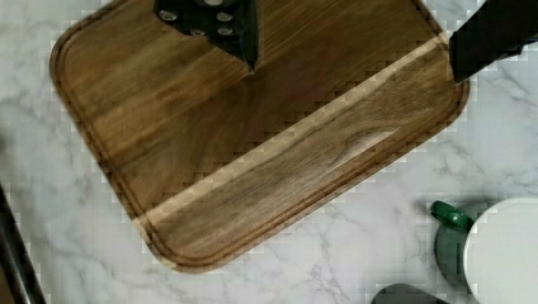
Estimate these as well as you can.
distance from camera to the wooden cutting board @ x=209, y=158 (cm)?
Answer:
41.9
